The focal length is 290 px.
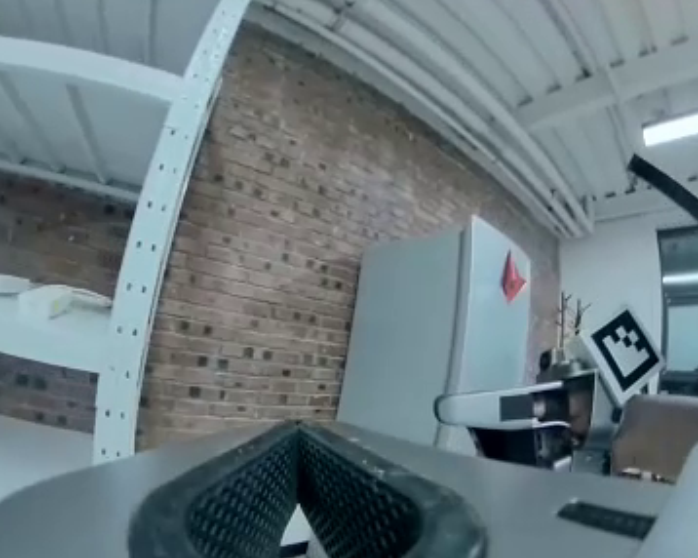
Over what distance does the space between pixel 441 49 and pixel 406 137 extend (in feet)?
1.82

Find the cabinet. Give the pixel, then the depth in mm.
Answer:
(441, 332), 930 mm

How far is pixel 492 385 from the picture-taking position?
3.165ft

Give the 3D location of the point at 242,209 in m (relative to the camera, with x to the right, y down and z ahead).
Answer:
(-0.417, -0.280, 1.100)

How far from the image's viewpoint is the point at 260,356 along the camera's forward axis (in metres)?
1.11

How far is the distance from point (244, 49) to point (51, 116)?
1091 millimetres

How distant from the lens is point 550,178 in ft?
7.22

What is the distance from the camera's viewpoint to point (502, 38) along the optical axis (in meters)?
1.47

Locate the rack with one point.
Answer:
(149,174)

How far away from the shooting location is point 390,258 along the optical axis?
1201 millimetres

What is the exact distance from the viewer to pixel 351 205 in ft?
4.72

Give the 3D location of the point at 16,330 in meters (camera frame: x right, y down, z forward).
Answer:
(-0.406, 0.067, 0.221)

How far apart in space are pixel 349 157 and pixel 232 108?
2.044ft

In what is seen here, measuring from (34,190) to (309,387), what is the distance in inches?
52.33

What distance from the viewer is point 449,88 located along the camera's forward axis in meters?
1.58

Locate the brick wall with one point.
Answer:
(287, 274)

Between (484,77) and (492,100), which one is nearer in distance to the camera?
(492,100)

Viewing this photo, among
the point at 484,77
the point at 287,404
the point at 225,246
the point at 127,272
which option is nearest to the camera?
the point at 127,272

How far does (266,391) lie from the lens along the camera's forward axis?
1.11 metres

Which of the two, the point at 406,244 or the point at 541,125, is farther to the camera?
the point at 541,125
